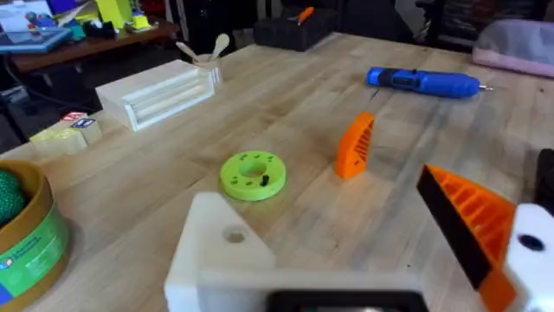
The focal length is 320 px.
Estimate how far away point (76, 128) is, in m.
0.52
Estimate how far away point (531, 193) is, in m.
0.41
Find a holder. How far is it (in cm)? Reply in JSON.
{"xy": [210, 68], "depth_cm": 66.7}
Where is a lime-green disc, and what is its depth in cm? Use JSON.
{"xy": [252, 176], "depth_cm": 44.2}
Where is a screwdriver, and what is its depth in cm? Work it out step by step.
Location: (422, 81)
Endpoints: (366, 78), (485, 88)
Span in the image = sqrt((485 - 366)**2 + (88 - 78)**2) = 119 px
True span ~ 24.1 cm
Depth = focal length * true span / span in the image = 320 * 24.1 / 119 = 64.8 cm
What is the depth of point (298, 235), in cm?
36.7
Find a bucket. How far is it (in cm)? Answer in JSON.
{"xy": [25, 238], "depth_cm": 27.6}
